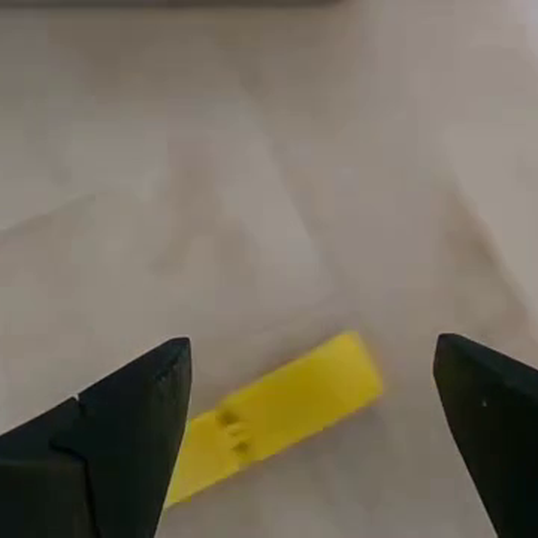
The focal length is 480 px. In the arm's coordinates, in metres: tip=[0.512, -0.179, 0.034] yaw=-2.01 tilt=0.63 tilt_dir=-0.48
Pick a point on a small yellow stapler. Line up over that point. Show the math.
Small yellow stapler: at (271, 411)
Going straight down, the gripper lands at: (306, 358)
Error right in the picture ≈ -0.008 m
Error up in the picture ≈ -0.013 m
Picture right, in the arm's axes = (cos(yaw), sin(yaw)) = (cos(-2.01), sin(-2.01)) = (-0.425, -0.905)
Picture up, in the arm's axes = (-sin(yaw), cos(yaw)) = (0.905, -0.425)
Move = error right · picture right + error up · picture up = -0.008 · (-0.425, -0.905) + (-0.013) · (0.905, -0.425) = (-0.008, 0.013) m
Goal = tip + move = (0.512, -0.179) + (-0.008, 0.013) = (0.504, -0.166) m
Length of the move = √((-0.008)² + 0.013²) = 0.015 m
Already lined up (within 0.02 m)? 0.015 < 0.02, so yes
